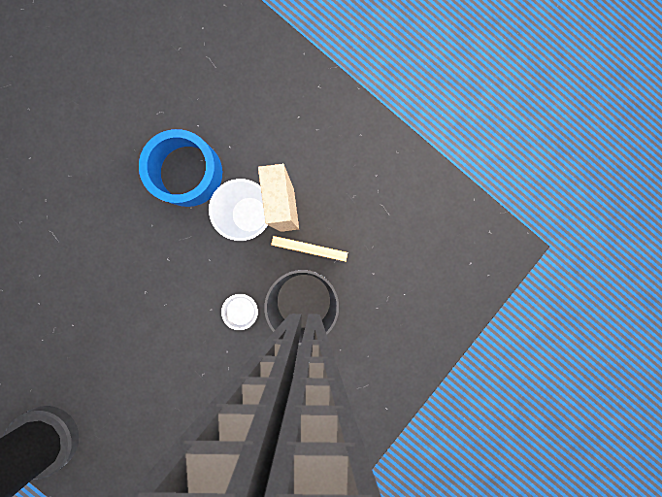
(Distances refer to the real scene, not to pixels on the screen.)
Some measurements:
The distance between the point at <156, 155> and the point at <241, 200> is 126 mm.
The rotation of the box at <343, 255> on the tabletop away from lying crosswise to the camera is 13 deg.
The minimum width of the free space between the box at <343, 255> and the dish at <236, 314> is 79 mm.
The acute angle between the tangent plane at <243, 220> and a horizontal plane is 0 deg.
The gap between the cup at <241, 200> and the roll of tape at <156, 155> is 23 mm.
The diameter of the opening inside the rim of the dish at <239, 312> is 44 mm.
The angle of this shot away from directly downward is 2 deg.
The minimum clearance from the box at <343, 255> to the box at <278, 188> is 8 mm.
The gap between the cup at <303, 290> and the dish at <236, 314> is 23 mm.
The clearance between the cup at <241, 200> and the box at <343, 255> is 16 mm.
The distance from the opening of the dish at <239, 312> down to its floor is 6 mm.
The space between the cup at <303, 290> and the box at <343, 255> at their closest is 23 mm.
